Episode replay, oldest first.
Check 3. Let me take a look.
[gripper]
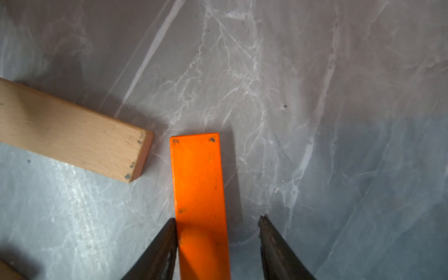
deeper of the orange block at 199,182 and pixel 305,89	Pixel 305,89
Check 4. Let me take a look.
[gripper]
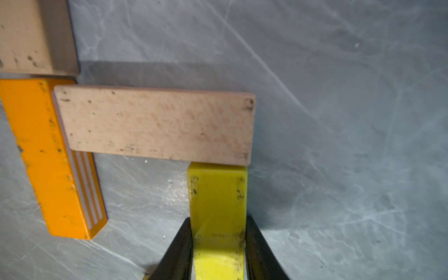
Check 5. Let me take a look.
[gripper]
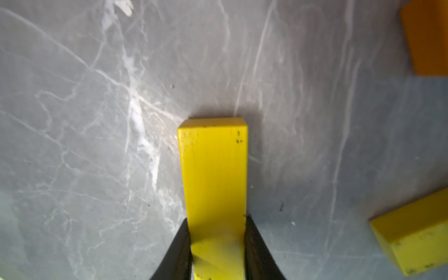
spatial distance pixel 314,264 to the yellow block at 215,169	102 millimeters
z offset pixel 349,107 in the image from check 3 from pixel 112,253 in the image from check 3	21 millimeters
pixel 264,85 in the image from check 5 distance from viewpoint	72 millimeters
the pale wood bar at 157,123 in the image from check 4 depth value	69 millimeters
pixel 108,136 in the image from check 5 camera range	85 millimeters
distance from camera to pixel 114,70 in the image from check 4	79 millimeters
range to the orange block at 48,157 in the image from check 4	81 millimeters
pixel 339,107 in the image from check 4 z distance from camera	73 millimeters
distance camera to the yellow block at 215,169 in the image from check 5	69 millimeters
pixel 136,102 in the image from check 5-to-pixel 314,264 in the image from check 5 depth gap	29 millimeters
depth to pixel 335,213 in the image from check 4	89 millimeters
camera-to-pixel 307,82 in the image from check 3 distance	115 millimeters
